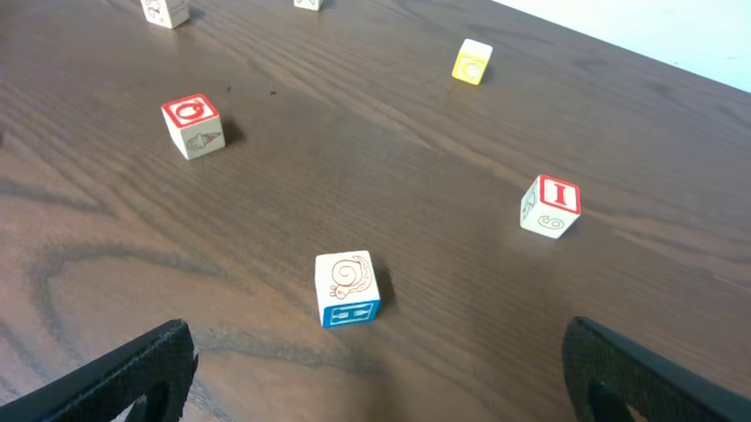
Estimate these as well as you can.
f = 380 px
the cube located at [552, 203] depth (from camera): 25.9 cm
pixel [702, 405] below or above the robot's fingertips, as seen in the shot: Below
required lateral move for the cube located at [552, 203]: Right
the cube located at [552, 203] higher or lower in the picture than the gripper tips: Higher
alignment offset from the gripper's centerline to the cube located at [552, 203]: Right 12.2 cm; down 3.3 cm
